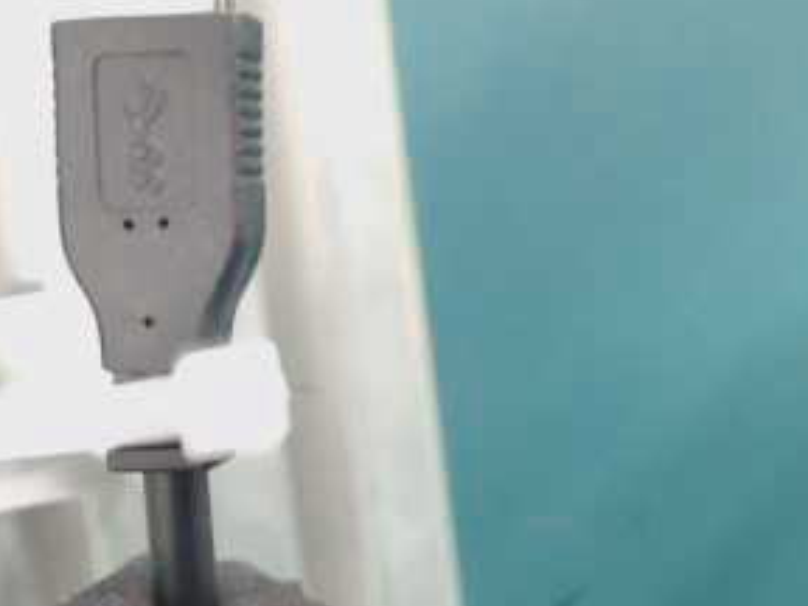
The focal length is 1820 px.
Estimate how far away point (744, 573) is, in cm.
24.6
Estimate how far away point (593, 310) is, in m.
0.229
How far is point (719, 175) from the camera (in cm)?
23.3
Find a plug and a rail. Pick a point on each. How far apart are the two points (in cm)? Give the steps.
Plug: at (161, 180), depth ≈ 11.8 cm
Rail: at (326, 265), depth ≈ 19.6 cm
Gap across the image ≈ 1.7 cm
Depth gap = 19.6 - 11.8 = 7.8 cm
Straight-line distance = √(gap across the image² + depth gap²) = √(1.7² + 7.8²) = 8.0 cm
